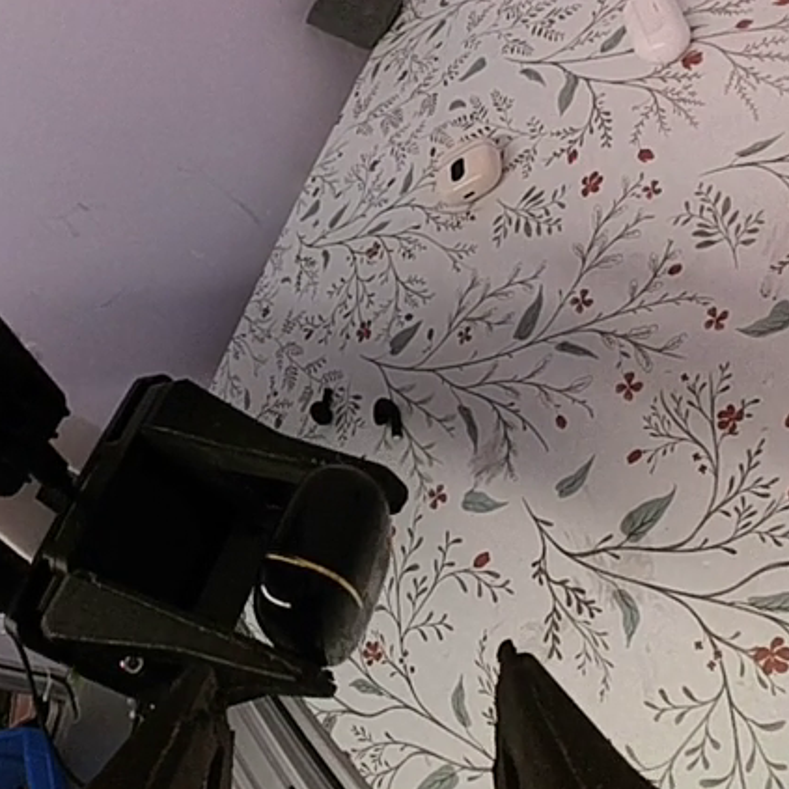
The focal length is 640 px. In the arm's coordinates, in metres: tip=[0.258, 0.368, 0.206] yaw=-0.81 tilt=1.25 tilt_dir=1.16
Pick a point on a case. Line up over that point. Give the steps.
Case: pixel (321, 562)
Spot straight below the gripper: (739, 678)
Offset right in the image ≈ -0.018 m
Offset up in the image ≈ 0.027 m
Image right, in the arm's axes = (cos(yaw), sin(yaw)) = (cos(-0.81), sin(-0.81)) = (0.689, -0.724)
Image up, in the arm's axes = (-sin(yaw), cos(yaw)) = (0.724, 0.689)
Move = offset right × image right + offset up × image up = -0.018 × (0.689, -0.724) + 0.027 × (0.724, 0.689) = (0.007, 0.032) m
Target = tip + move = (0.258, 0.368) + (0.007, 0.032) = (0.265, 0.400) m
Length of the move = √(0.007² + 0.032²) = 0.033 m
Lined up before moving (within 0.02 m)? 0.033 ≥ 0.02, so no
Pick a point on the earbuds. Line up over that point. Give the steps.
Earbuds: pixel (321, 411)
Spot straight below the gripper: (739, 678)
Offset right in the image ≈ -0.246 m
Offset up in the image ≈ 0.237 m
Image right, in the arm's axes = (cos(yaw), sin(yaw)) = (cos(-0.81), sin(-0.81)) = (0.689, -0.724)
Image up, in the arm's axes = (-sin(yaw), cos(yaw)) = (0.724, 0.689)
Move = offset right × image right + offset up × image up = -0.246 × (0.689, -0.724) + 0.237 × (0.724, 0.689) = (0.002, 0.341) m
Target = tip + move = (0.258, 0.368) + (0.002, 0.341) = (0.260, 0.709) m
Length of the move = √(0.002² + 0.341²) = 0.341 m
Lined up before moving (within 0.02 m)? 0.341 ≥ 0.02, so no
